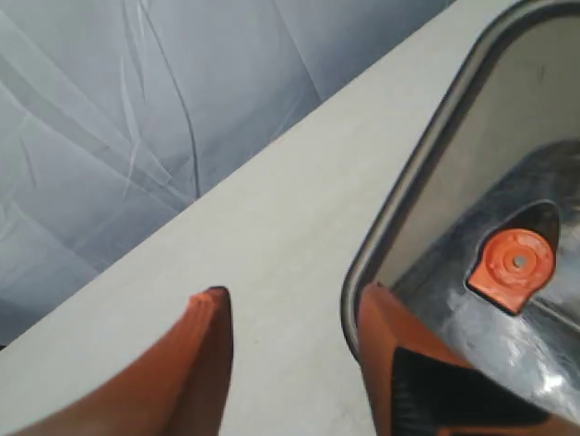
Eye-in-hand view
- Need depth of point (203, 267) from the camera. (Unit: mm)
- Point (203, 267) sits about 470 millimeters away.
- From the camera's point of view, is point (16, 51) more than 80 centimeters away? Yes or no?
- No.
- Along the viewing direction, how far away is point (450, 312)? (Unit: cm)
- It's 32.3 centimeters away.
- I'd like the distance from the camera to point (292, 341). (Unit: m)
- It's about 0.372 meters away.
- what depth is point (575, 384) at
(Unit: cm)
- Close to 27.2 centimeters.
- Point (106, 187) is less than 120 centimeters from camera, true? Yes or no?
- Yes.
